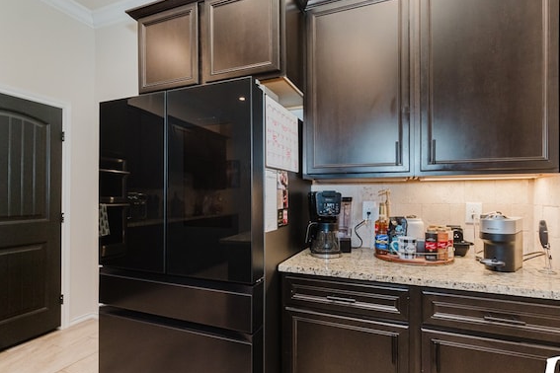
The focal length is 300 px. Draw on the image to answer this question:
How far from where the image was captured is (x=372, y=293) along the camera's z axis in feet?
4.73

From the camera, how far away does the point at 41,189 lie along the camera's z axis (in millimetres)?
2690

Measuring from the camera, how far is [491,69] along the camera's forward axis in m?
1.52

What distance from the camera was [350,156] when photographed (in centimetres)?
178

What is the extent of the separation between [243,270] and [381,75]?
51.4 inches

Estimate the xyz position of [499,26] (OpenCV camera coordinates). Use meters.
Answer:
(1.10, -0.80, 1.52)

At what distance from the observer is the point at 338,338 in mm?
1483

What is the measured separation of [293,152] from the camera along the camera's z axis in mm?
1805

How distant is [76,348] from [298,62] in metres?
2.83

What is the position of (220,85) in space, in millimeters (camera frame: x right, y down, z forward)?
(-287, -492, 1483)

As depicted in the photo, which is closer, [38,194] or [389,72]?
[389,72]

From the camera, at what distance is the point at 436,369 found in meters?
1.32

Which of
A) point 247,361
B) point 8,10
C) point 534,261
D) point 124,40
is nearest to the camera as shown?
point 247,361

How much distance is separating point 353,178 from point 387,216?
14.4 inches

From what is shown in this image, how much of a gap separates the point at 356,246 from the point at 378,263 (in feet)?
1.52

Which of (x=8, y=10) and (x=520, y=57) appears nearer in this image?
(x=520, y=57)

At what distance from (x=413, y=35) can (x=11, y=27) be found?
10.1 feet

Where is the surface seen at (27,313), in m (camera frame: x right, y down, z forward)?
(-2.15, 1.08, 2.57)

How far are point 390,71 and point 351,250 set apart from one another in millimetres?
1111

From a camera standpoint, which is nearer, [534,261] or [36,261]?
[534,261]

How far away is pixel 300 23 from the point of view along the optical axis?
186cm

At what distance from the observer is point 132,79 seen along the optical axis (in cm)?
296

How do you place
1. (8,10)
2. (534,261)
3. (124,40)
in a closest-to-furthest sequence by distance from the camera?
(534,261) → (8,10) → (124,40)
